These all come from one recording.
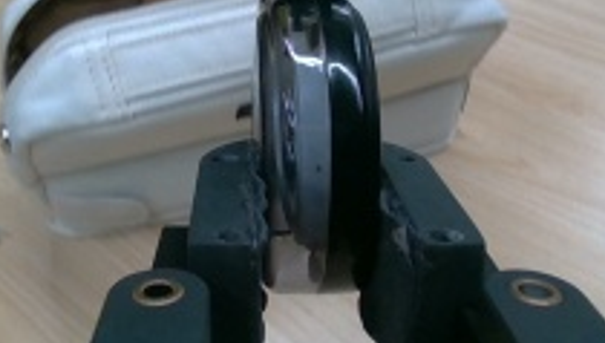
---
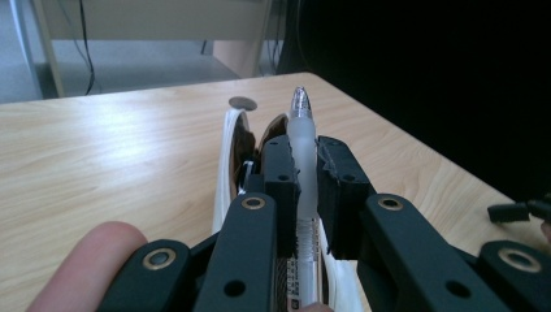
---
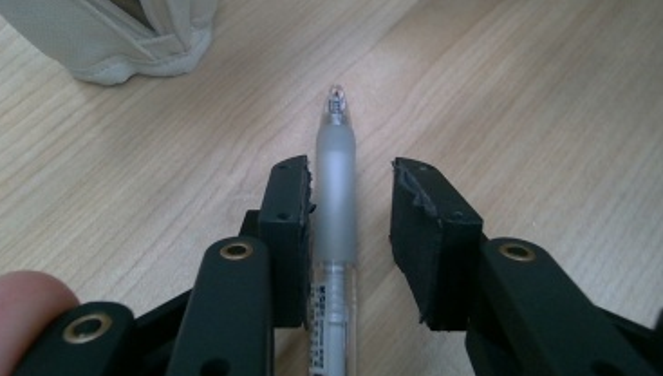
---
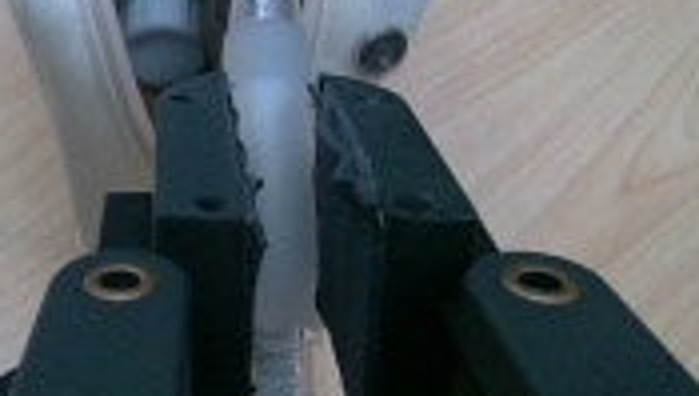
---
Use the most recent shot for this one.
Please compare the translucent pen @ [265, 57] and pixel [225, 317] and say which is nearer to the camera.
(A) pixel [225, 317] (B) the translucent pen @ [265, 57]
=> A
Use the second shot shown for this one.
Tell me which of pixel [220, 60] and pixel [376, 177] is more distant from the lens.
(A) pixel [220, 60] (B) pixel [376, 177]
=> A
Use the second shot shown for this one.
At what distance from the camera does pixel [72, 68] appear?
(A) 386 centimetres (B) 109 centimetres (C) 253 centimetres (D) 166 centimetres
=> D
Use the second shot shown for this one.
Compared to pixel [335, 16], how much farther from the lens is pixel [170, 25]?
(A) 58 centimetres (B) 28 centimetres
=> B
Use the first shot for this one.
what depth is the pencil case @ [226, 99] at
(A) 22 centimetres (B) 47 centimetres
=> A
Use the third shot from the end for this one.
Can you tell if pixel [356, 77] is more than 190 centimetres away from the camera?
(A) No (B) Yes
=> A
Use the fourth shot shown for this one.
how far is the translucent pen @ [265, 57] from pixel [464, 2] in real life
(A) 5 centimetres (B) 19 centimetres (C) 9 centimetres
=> B
